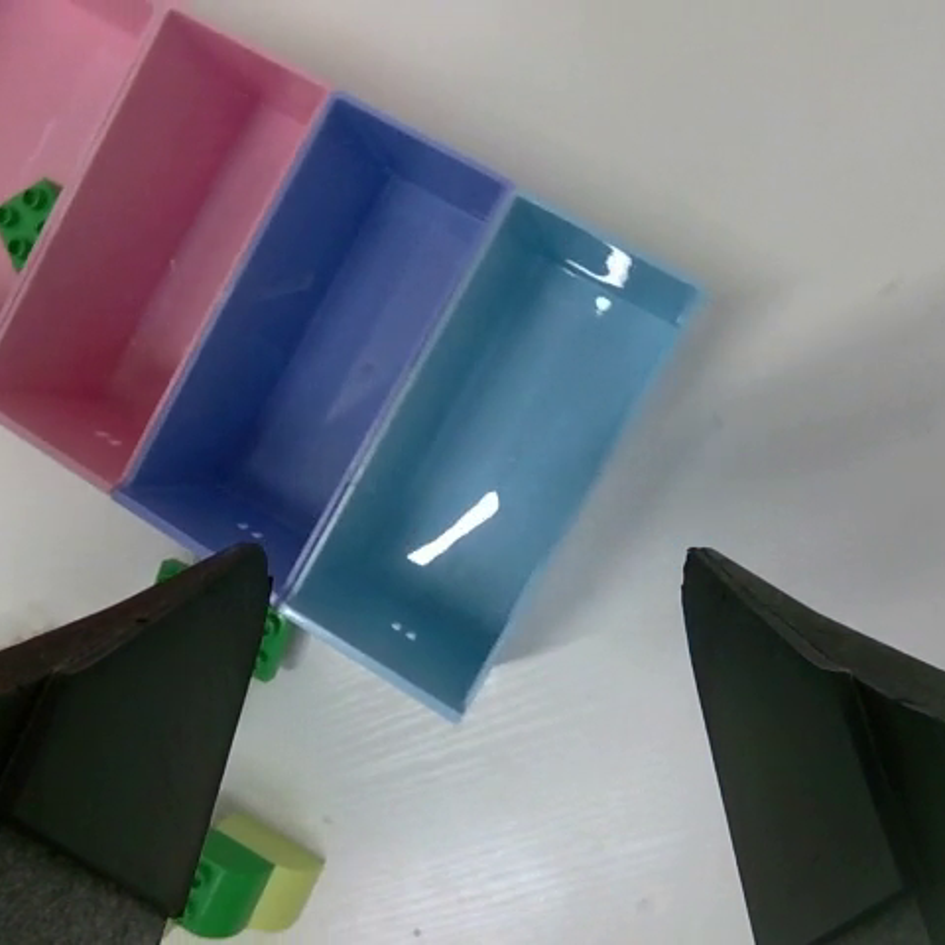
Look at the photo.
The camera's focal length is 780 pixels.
How far ahead of your fingertips is the small green brick located at (22, 215), counting only the way the gripper faces? Answer: around 22.1 centimeters
Does the small green brick located at (22, 215) lie on the left-hand or right-hand side of the gripper? Answer: left
